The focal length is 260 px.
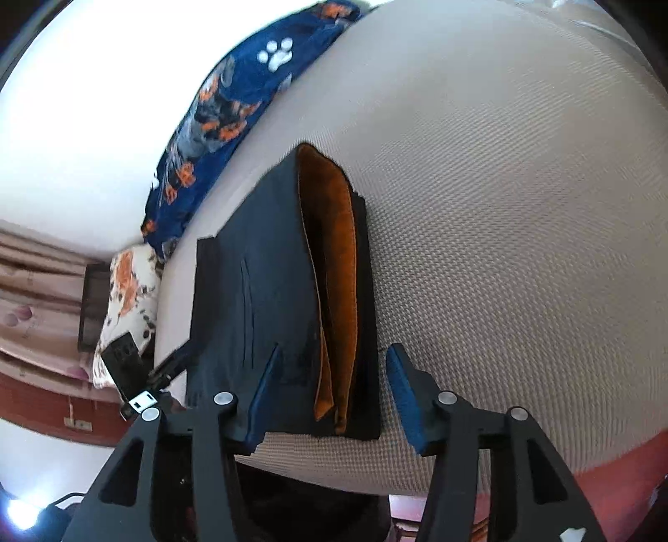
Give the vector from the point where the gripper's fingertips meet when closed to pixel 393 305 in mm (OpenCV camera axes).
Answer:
(35, -23, 20)

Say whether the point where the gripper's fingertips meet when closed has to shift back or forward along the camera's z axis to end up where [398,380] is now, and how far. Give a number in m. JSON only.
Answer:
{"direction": "back", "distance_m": 0.034}

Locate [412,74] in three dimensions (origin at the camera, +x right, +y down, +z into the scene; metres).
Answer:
(0.077, -0.200, 0.177)

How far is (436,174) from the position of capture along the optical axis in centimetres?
14.6

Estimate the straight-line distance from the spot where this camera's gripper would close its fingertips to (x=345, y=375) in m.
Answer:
0.021

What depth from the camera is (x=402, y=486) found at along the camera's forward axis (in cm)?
11.3

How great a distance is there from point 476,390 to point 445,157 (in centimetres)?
14.1

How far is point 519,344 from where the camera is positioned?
0.308 ft

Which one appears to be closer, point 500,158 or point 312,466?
point 500,158

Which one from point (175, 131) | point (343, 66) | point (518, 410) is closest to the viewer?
point (518, 410)

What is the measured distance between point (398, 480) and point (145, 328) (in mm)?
935

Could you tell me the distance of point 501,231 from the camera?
0.111 meters

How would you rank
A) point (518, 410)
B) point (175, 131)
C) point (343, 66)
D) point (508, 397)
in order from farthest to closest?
point (175, 131), point (343, 66), point (508, 397), point (518, 410)

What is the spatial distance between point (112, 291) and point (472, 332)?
4.230ft

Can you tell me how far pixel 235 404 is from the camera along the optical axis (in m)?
0.073

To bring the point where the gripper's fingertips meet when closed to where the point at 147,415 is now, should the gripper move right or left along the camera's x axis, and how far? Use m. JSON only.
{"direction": "left", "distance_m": 0.064}

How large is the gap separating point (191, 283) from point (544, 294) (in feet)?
1.793

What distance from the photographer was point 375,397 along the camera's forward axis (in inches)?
5.59

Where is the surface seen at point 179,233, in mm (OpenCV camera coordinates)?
(-471, -154, 682)

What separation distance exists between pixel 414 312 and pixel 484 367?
5.0 cm

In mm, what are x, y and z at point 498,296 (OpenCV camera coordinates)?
(81, 7, 107)

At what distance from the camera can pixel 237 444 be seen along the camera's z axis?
61mm

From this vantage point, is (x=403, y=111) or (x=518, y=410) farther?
(x=403, y=111)

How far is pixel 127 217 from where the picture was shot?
0.777 metres

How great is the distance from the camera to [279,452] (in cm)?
19.2

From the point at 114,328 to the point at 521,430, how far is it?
1121 mm
